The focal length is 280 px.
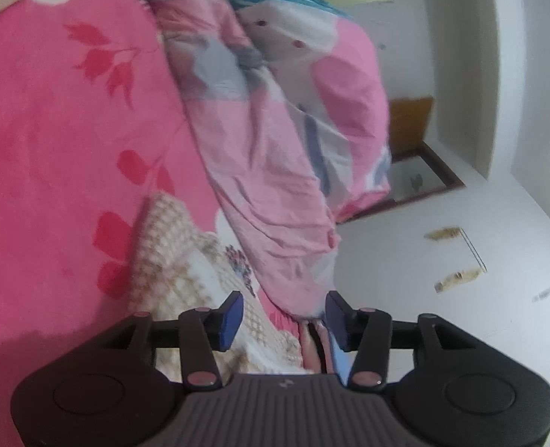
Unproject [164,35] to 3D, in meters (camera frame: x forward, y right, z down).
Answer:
(0.386, -0.197, -0.334)

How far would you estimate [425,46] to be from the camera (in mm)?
1986

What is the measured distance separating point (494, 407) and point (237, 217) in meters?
0.491

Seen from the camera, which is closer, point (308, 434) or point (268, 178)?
point (308, 434)

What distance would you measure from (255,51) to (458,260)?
190.5 cm

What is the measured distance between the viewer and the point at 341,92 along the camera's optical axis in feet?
1.998

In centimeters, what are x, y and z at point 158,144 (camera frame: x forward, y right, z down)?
(32.5, -14.8, -10.1)

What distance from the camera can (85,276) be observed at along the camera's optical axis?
16.1 cm

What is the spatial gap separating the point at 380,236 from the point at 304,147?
1633 millimetres

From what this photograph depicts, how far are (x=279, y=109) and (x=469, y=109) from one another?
279.0cm

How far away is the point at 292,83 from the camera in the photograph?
23.34 inches

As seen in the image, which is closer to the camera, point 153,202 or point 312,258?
point 153,202

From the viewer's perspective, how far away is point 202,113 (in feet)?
1.417

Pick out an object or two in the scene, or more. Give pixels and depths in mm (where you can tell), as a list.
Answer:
- bright pink bed cover (58, 133): 159 mm
- beige-and-white checked garment (182, 252)
- white wall (451, 276): 1640 mm
- rumpled pink quilt (267, 155): 575 mm

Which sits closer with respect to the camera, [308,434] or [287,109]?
[308,434]

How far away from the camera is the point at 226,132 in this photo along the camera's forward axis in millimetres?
466

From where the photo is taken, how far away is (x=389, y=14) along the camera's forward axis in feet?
5.945

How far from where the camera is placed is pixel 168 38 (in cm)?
38.8
